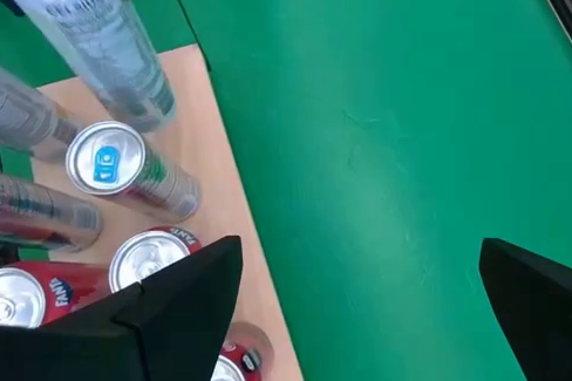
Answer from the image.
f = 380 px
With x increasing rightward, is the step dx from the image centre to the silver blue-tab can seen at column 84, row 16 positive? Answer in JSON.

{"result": "no"}

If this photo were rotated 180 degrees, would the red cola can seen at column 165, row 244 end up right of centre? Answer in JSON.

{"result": "yes"}

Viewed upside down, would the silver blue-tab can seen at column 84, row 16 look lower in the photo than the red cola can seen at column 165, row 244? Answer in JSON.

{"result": "yes"}

